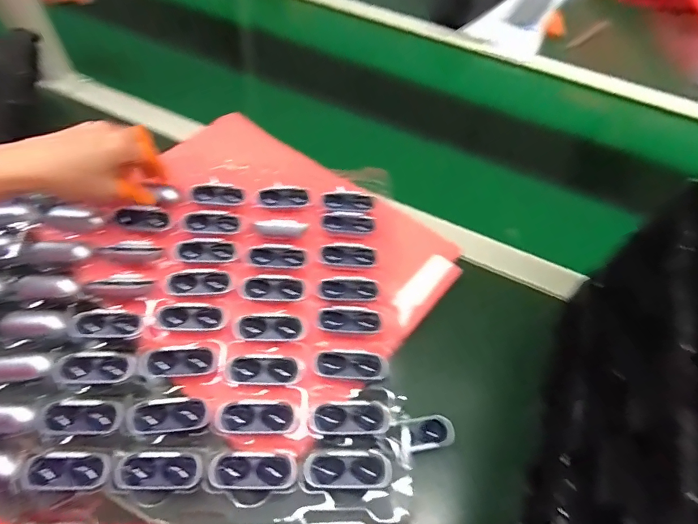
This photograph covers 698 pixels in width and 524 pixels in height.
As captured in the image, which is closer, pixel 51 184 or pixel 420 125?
pixel 51 184

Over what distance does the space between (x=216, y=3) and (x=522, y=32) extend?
0.630m

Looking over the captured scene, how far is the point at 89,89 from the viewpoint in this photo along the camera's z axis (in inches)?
23.16

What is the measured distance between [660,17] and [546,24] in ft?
1.068

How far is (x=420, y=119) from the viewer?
2.249 ft

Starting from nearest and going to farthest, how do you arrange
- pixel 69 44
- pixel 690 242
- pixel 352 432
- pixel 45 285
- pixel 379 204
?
1. pixel 690 242
2. pixel 352 432
3. pixel 45 285
4. pixel 379 204
5. pixel 69 44

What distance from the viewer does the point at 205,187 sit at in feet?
1.460

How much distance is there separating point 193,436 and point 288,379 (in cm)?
8.5

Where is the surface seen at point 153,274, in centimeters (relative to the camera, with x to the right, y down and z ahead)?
(-18.4, 1.2, 39.2)

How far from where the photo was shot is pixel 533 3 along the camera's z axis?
2.782 feet

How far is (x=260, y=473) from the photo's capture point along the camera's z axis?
307 mm

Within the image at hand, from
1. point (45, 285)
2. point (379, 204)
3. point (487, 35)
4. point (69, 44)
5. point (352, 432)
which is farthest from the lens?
point (487, 35)

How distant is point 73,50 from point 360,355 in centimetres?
68.1

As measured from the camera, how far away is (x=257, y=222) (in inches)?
16.63

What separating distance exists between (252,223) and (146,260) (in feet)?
0.350

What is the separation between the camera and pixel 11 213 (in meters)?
0.416

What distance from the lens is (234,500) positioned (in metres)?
0.294

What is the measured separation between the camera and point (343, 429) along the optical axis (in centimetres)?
32.5

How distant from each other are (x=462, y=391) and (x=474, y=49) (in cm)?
58.1

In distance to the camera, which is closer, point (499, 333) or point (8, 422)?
point (8, 422)

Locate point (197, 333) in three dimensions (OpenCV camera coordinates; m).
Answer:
(-0.131, 0.062, 0.361)

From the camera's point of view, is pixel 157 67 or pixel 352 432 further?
pixel 157 67

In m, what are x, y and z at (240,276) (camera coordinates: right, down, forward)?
(-0.103, 0.014, 0.394)
